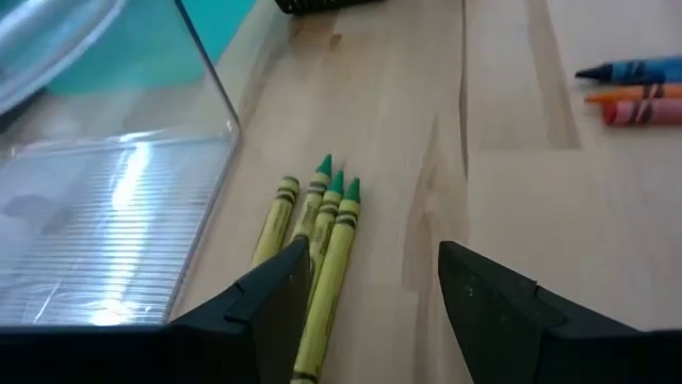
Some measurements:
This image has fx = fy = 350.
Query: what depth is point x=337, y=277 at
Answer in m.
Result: Its depth is about 0.127 metres.
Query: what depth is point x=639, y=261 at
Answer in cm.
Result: It's 10.8 centimetres away.
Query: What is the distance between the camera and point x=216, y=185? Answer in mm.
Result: I'd estimate 179 millimetres.
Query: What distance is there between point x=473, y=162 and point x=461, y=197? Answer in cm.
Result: approx 1.9 centimetres
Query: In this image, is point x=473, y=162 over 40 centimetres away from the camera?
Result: No
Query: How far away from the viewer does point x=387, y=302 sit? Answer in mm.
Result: The depth is 122 millimetres.
